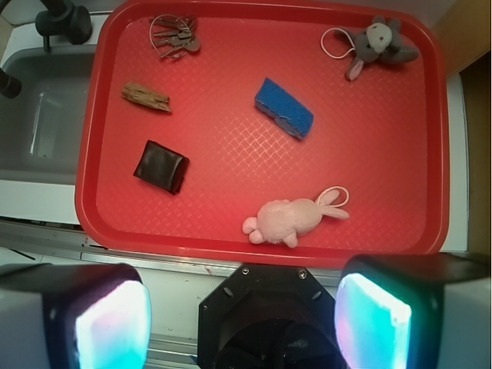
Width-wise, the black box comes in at 5 centimeters.
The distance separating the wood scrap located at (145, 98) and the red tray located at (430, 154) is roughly 33 centimeters.
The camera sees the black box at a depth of 27 centimeters.
